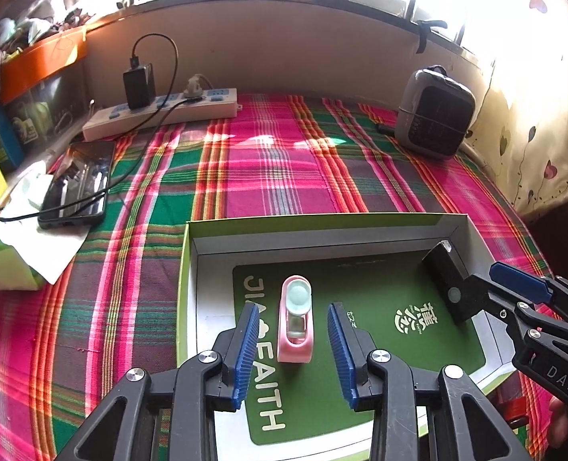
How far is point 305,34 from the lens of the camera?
353 millimetres

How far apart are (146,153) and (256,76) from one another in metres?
0.279

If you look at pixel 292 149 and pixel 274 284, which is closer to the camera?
pixel 274 284

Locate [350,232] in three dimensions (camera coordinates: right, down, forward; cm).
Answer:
(4.9, 0.1, 17.8)

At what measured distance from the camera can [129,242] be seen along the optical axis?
0.172 meters

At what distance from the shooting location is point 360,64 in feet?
1.300

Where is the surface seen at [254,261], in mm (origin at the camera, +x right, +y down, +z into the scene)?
(-21, 22, 174)

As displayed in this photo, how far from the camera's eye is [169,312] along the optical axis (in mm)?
143

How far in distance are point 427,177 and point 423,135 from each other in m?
0.072

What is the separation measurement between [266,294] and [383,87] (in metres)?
0.494

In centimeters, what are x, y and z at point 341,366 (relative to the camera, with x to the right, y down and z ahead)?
(2.2, 5.2, 8.3)

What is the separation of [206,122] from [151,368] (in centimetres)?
30.7

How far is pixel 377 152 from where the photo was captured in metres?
0.301

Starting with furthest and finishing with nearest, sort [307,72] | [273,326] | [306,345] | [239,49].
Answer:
[307,72]
[239,49]
[273,326]
[306,345]

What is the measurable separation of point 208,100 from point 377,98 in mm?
349

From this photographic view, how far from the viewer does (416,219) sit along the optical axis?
181 millimetres

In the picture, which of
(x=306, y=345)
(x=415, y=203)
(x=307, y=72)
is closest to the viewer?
(x=306, y=345)

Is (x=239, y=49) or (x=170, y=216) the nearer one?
(x=170, y=216)

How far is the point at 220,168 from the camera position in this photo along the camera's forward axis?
23.8 cm

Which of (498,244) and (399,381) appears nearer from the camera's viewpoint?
(399,381)

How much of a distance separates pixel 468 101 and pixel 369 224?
288mm

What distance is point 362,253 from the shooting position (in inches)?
7.38

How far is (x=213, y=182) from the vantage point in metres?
0.226
